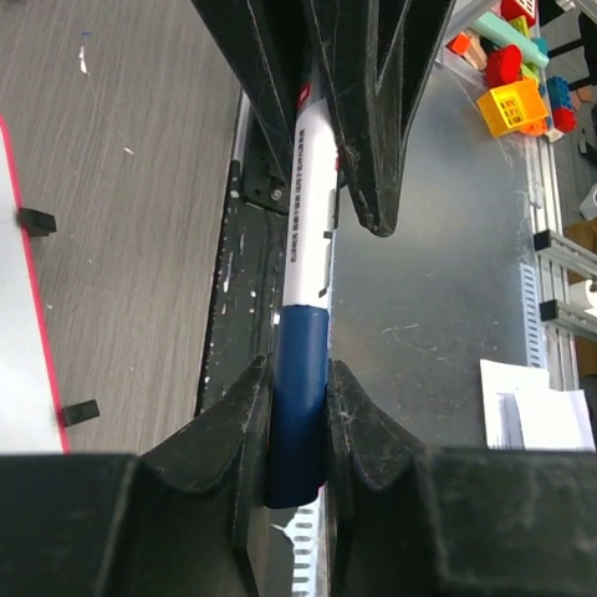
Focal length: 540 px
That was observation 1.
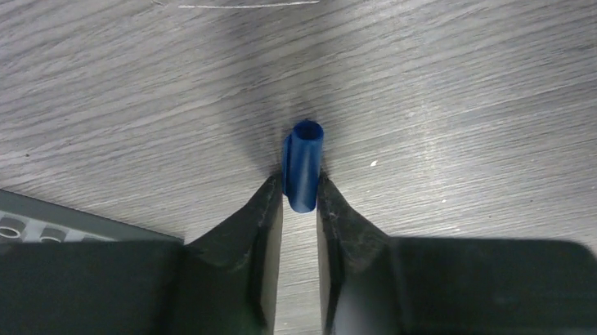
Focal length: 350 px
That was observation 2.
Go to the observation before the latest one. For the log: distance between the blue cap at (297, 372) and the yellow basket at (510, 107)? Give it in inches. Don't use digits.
Thirty-three inches
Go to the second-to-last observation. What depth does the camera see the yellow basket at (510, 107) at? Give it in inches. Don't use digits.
Thirty-three inches
